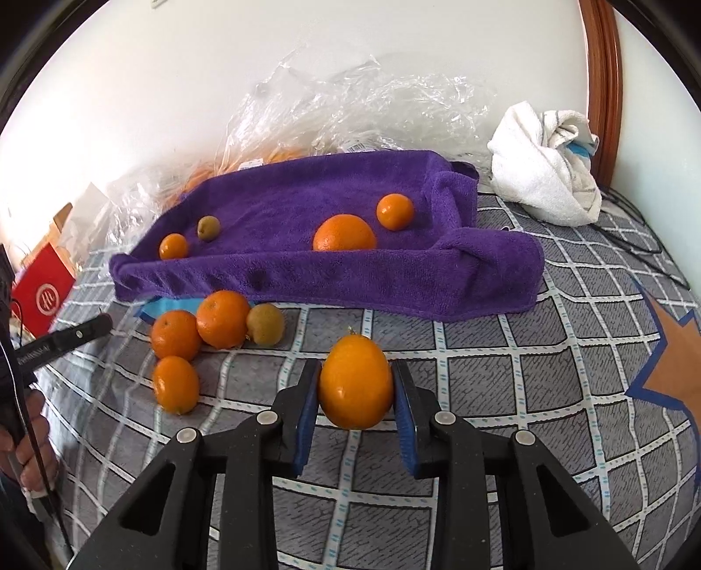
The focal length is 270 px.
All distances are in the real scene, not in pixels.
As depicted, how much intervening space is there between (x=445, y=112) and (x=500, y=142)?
0.109 m

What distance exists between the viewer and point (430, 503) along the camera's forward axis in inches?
3.50

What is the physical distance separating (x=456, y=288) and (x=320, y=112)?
367 mm

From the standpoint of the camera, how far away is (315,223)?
24.6 centimetres

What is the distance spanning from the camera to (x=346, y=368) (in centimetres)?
10.0

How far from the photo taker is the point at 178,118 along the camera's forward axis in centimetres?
37.4

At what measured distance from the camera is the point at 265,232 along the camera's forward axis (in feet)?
0.820

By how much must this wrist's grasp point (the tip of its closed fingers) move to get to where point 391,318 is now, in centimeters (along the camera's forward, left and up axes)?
(3.3, -2.0, 2.5)

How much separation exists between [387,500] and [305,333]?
0.351ft

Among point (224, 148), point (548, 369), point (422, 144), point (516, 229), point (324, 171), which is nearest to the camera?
point (548, 369)

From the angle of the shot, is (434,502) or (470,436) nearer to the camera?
(470,436)

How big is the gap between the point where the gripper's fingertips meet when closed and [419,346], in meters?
0.039

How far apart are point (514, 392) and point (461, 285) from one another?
0.066 m

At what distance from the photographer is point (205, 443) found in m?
0.064

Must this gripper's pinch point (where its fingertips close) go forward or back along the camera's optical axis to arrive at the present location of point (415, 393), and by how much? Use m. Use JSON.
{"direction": "back", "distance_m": 0.039}

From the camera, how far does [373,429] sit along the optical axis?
0.387ft

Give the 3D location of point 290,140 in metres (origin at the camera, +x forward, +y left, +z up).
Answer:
(0.366, 0.103, 0.250)

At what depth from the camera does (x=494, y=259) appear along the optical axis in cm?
13.7

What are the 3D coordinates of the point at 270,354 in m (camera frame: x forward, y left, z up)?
(0.156, 0.051, -0.034)

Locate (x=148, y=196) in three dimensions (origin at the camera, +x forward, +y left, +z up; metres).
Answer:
(0.330, 0.349, 0.172)

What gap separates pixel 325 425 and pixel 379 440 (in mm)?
28

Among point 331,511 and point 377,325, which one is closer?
point 331,511

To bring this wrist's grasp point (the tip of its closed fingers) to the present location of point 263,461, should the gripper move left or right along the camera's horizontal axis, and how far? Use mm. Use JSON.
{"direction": "left", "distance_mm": 26}

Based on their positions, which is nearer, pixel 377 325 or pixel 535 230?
pixel 377 325

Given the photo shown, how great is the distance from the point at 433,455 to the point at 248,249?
0.748ft

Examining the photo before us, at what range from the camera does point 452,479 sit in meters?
0.052

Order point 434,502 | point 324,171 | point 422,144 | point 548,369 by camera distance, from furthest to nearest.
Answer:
1. point 422,144
2. point 324,171
3. point 548,369
4. point 434,502
